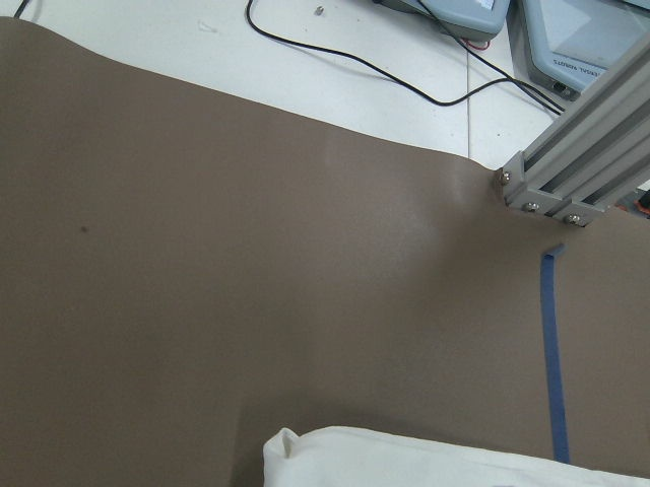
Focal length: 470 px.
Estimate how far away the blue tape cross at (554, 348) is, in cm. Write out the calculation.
Actual size ≈ 13.3 cm
Endpoints: (552, 250), (557, 460)
Apparent size = √((557 − 552)² + (460 − 250)²) = 210 px
Distance from the camera = focal length × actual size / apparent size = 470 × 13.3 / 210 = 29.8 cm
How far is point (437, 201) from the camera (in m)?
0.314
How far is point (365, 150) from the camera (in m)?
0.318
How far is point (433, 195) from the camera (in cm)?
31.6
